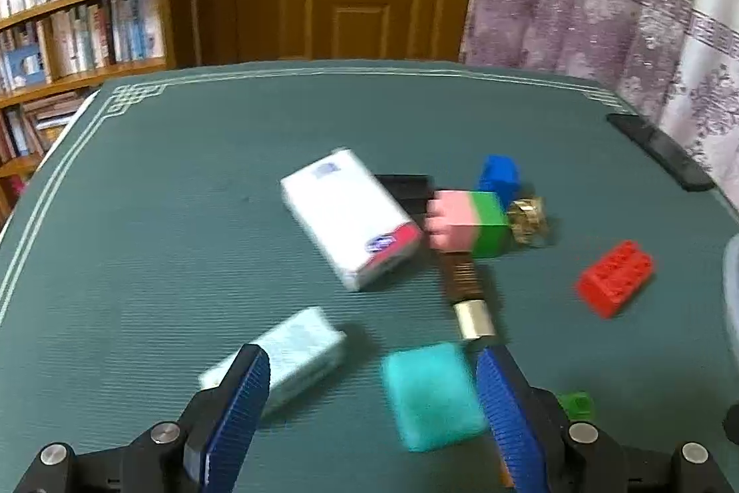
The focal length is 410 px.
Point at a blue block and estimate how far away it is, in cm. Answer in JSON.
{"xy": [430, 389], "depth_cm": 18.1}
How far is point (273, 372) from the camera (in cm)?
17.2
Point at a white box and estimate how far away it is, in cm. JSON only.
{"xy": [341, 206], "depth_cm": 23.7}
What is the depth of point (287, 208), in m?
0.28
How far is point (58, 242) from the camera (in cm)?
24.1
